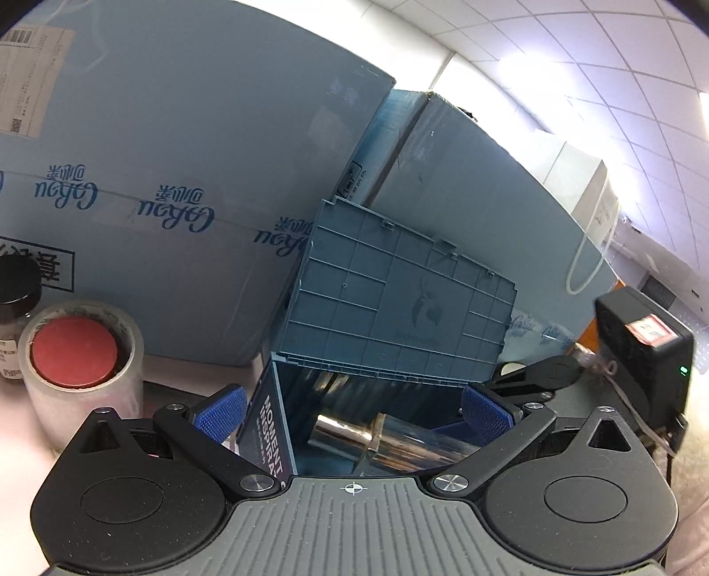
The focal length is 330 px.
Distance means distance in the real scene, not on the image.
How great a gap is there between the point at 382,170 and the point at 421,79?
12.960ft

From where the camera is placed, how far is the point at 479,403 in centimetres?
12.1

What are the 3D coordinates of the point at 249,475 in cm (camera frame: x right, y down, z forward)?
(-2.4, 3.7, 6.4)

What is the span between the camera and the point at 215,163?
0.180 metres

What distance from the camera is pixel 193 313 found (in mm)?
239

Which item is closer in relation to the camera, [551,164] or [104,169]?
[104,169]

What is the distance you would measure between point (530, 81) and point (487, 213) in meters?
3.868

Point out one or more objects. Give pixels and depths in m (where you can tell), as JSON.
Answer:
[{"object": "open blue box", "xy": [283, 438], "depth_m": 0.150}, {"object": "dark-capped jar", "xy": [16, 310]}, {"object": "pale blue cartons", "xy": [177, 177], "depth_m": 0.175}, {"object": "clear bottle", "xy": [399, 447]}, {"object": "tape roll", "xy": [84, 367], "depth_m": 0.144}]

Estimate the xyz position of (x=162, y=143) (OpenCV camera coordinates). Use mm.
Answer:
(-118, -99, 158)

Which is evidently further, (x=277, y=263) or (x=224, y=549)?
(x=277, y=263)

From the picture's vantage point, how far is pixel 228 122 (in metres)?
0.167

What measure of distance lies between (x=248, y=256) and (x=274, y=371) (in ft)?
0.306

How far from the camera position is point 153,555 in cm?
3.5

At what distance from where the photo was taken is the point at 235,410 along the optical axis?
11.8 cm

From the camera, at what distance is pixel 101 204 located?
6.35 inches

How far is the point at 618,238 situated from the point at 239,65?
22.200ft

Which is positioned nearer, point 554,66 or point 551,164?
point 551,164

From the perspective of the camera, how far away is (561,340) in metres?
0.430
